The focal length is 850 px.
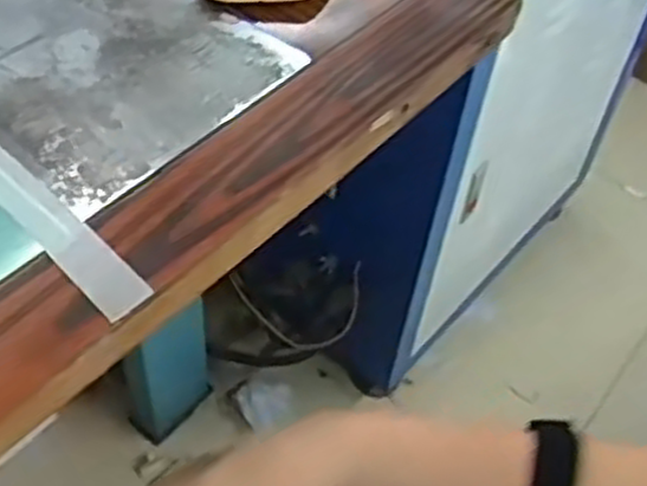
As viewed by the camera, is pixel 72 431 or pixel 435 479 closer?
pixel 435 479

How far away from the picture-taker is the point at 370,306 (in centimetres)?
107.1

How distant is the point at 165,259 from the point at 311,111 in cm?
12.6

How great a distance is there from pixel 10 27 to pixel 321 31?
0.635 ft

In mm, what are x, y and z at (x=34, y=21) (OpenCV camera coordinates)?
(-179, -136, 497)

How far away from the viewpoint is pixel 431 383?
4.867 feet

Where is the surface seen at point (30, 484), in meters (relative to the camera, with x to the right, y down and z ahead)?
(-0.364, 0.297, 1.062)

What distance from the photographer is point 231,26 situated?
1.672 ft

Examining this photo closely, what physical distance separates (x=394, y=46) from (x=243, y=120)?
11.3cm

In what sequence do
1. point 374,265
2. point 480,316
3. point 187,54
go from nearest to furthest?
point 187,54, point 374,265, point 480,316

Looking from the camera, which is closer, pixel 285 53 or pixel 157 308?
pixel 157 308

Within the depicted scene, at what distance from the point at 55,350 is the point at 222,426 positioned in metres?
0.892

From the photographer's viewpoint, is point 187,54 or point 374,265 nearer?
point 187,54

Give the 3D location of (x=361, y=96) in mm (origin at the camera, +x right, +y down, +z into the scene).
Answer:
(22, -84, 487)

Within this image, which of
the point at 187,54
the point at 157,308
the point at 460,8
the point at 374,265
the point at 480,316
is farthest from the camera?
the point at 480,316

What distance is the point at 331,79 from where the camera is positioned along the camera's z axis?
19.19 inches

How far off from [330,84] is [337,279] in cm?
60.1

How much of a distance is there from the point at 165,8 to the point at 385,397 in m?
0.816

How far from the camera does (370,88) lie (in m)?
0.492

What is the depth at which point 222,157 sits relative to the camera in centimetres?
44.2

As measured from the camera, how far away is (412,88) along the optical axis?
50.6 centimetres

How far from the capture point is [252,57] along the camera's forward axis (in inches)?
19.44

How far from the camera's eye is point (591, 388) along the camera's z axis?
5.012 ft
